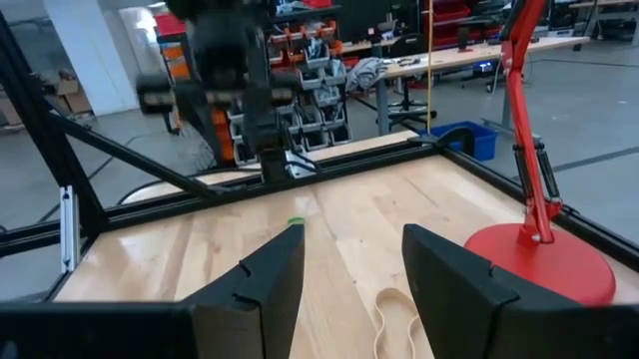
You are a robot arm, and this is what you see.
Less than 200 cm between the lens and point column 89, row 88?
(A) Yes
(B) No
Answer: B
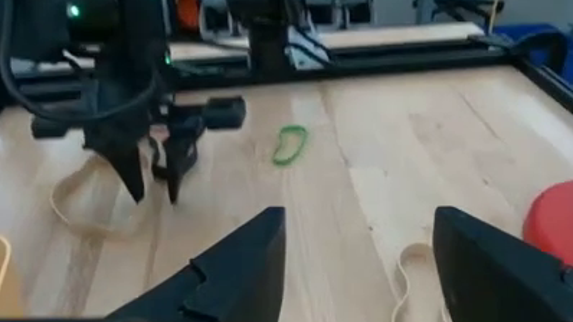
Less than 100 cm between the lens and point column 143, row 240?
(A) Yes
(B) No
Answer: A
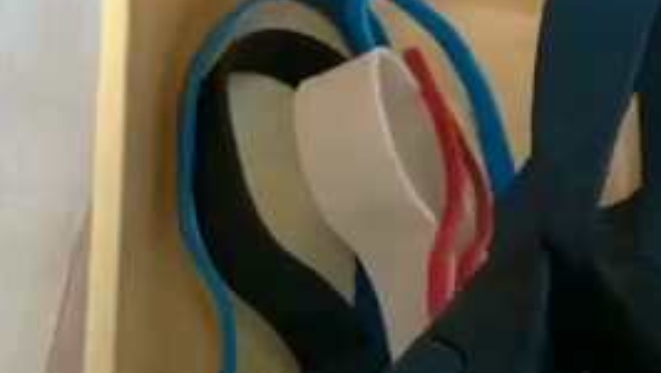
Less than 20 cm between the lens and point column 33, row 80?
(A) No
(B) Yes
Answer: B
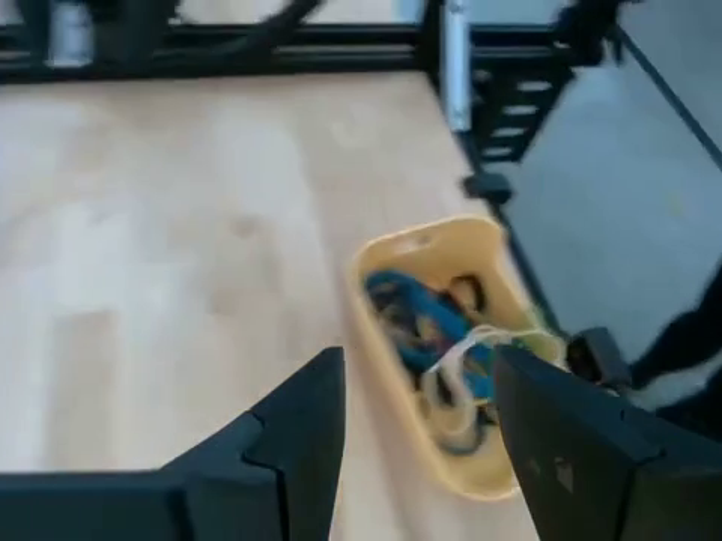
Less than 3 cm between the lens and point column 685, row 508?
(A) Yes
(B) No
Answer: B
